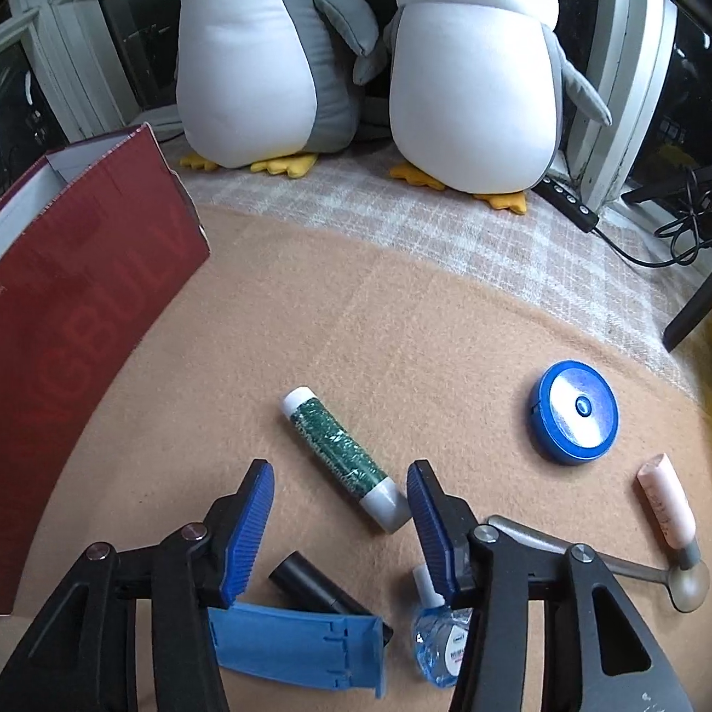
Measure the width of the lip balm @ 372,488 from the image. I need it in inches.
I'd put it at 0.6 in.
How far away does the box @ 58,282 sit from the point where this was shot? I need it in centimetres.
10.9 cm.
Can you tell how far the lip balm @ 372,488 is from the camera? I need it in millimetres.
That's 120 mm.
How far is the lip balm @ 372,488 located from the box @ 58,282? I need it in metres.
It comes to 0.164 m.
